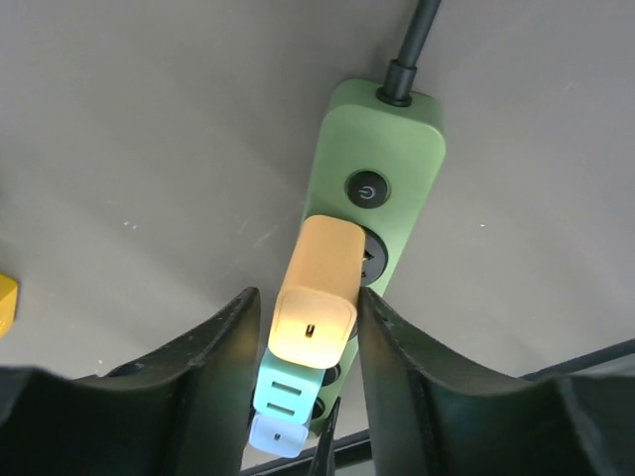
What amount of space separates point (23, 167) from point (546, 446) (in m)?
0.26

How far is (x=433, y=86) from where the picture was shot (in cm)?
15.1

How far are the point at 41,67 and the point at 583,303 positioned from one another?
29.0 cm

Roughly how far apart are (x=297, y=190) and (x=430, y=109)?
7.5 cm

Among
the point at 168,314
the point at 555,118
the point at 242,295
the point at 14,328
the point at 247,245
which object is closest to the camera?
the point at 242,295

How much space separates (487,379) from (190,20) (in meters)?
0.16

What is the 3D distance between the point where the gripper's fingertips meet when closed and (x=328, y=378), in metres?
0.10

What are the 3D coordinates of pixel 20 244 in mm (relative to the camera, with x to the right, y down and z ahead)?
(-194, 2, 251)

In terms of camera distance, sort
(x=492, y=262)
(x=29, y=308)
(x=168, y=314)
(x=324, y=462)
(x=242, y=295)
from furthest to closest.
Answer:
(x=29, y=308)
(x=168, y=314)
(x=324, y=462)
(x=492, y=262)
(x=242, y=295)

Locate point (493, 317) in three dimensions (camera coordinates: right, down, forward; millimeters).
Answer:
(101, 44, 221)

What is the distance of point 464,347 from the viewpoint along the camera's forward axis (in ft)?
0.79

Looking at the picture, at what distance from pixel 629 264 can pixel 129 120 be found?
249mm

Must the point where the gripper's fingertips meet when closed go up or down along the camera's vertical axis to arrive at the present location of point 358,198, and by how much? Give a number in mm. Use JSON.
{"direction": "up", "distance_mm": 37}

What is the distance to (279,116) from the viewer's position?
169 mm

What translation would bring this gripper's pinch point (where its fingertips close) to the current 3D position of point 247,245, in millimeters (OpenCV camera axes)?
(-35, -18, 70)

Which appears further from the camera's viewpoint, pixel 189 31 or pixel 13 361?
pixel 13 361

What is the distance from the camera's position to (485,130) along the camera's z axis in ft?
0.52

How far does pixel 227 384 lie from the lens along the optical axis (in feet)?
0.27

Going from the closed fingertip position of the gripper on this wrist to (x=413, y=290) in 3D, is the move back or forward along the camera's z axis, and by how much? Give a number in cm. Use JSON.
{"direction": "forward", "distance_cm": 6.9}

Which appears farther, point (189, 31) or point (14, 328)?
point (14, 328)

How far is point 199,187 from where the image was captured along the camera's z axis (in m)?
0.20

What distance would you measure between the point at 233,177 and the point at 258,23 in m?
0.07

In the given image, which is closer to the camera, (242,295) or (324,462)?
(242,295)

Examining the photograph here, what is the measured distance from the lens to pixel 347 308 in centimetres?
13.1

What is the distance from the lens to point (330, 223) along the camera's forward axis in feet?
0.50

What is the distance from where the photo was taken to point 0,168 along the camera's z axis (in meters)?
0.21

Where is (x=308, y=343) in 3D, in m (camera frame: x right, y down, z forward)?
(-0.003, 0.037, 0.142)
